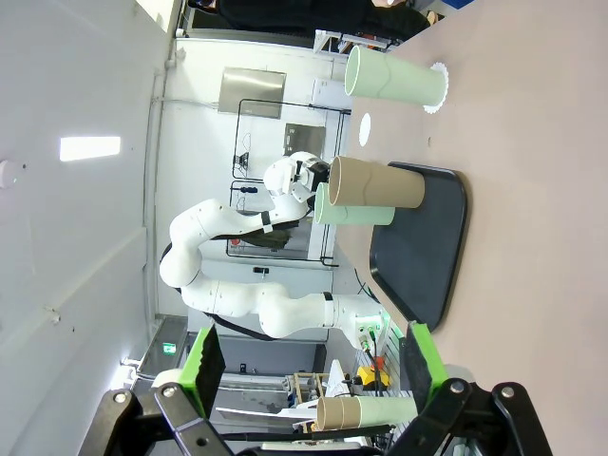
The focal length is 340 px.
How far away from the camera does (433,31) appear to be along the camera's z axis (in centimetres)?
53.7

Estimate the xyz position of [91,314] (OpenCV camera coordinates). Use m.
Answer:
(-1.971, 0.698, 2.682)

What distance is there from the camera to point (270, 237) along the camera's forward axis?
4.284m

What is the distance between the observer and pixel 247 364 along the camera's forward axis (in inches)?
201.91

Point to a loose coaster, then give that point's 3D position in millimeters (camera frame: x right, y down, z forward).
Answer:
(366,123), at (172, -333, 943)

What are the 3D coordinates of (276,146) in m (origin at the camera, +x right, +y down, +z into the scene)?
(-0.368, -1.149, 4.182)

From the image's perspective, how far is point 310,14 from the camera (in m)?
1.938

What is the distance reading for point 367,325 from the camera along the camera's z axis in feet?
3.403

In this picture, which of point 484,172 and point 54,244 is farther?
point 54,244

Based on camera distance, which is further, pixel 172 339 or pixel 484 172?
pixel 172 339

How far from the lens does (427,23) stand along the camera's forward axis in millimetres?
2000

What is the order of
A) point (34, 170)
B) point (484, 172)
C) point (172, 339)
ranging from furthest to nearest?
point (172, 339) → point (34, 170) → point (484, 172)

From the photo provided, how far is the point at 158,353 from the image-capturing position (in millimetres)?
4172

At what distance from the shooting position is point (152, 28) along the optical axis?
10.081 ft

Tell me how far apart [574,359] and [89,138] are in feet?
10.448

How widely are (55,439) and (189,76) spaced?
165.50 inches

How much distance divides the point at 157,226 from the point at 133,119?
1571mm

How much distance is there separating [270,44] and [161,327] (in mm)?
4216
